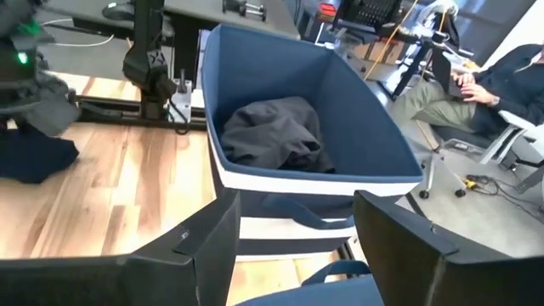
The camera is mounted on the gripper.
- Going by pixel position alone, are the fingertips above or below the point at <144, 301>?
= above
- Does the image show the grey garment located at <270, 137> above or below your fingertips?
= above
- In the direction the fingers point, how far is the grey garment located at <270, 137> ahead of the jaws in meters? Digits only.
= 0.325
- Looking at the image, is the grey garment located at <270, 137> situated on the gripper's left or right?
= left
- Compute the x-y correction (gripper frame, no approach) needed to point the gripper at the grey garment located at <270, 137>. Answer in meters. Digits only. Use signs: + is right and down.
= (-0.021, 0.073)
